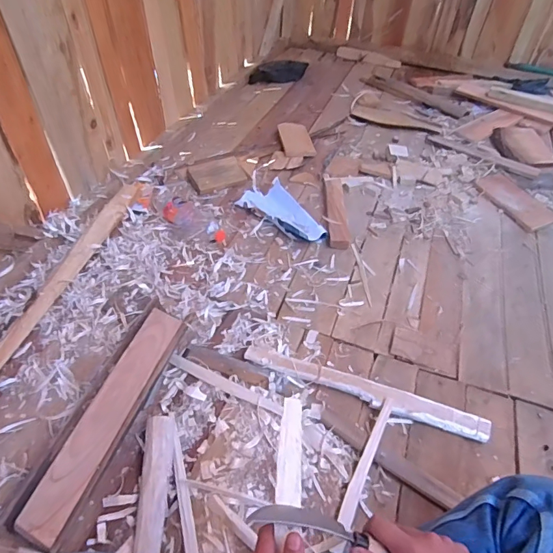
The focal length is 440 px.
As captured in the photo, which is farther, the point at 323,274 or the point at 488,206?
the point at 488,206

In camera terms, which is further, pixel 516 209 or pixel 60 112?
pixel 516 209

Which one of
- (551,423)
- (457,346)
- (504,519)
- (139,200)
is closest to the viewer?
(504,519)

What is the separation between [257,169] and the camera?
130.4 centimetres

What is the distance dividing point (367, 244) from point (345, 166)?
1.121ft

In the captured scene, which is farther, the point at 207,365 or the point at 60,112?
the point at 60,112

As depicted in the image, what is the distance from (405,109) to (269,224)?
88.8 cm

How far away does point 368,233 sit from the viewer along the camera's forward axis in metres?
1.12

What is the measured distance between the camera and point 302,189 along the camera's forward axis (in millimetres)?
1252

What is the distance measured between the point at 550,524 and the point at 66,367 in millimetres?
741

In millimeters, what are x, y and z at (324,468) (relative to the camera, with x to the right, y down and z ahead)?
(76, 306, 695)

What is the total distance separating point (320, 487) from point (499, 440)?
1.077 feet

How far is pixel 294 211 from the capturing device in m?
1.14

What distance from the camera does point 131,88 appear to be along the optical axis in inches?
46.31

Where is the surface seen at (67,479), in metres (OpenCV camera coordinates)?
(-0.291, 0.284, 0.608)

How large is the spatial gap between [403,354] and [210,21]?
129.4cm

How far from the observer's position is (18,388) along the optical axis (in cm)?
74.8

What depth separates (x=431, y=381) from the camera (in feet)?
2.71

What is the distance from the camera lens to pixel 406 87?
1.79m

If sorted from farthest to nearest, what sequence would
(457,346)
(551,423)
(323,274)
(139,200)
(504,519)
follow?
1. (139,200)
2. (323,274)
3. (457,346)
4. (551,423)
5. (504,519)

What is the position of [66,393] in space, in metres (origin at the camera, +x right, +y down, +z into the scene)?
(-0.360, 0.201, 0.747)

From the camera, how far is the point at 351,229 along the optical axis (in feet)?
3.68

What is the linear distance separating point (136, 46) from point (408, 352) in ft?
3.37
